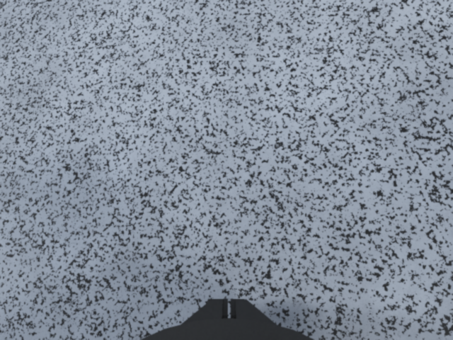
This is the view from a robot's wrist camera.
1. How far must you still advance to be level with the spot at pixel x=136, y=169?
4.5 cm.
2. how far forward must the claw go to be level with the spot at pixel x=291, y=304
0.6 cm.
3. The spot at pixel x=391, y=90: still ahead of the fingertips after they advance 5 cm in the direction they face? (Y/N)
N.
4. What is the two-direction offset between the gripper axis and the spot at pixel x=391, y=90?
Right: 8.9 cm; up: 10.8 cm.
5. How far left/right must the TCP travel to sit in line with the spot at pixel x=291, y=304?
Right: 3.1 cm.
